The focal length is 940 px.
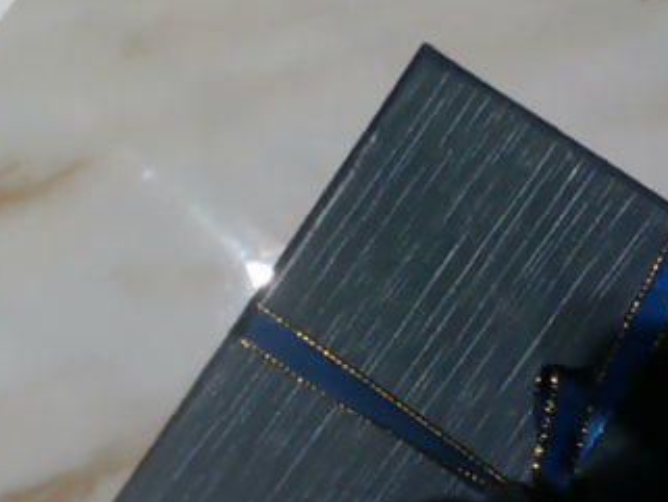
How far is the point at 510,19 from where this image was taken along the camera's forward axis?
291 mm

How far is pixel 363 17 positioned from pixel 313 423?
0.458 ft

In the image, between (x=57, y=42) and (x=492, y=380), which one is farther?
(x=57, y=42)

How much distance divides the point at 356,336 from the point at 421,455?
0.100 ft

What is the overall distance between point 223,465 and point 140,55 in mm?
145

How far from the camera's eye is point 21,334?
29.9 cm

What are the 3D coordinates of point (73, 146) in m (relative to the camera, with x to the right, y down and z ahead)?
(-0.081, -0.032, 0.302)

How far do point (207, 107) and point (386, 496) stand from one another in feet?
0.47

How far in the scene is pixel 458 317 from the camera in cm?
21.1

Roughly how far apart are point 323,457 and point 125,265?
0.372ft

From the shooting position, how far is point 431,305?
0.693ft

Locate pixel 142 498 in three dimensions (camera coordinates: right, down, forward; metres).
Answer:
(-0.044, 0.057, 0.217)

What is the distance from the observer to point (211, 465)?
0.21 m

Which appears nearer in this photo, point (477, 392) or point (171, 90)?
point (477, 392)

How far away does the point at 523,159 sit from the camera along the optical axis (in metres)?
0.21

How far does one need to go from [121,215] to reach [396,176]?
0.383 feet

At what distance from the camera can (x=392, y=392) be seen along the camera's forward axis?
0.693ft

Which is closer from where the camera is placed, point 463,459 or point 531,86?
point 463,459

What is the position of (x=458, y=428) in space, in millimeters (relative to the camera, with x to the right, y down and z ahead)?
(28, 40, 209)

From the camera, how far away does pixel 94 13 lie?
0.30 metres

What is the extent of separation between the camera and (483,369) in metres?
0.21
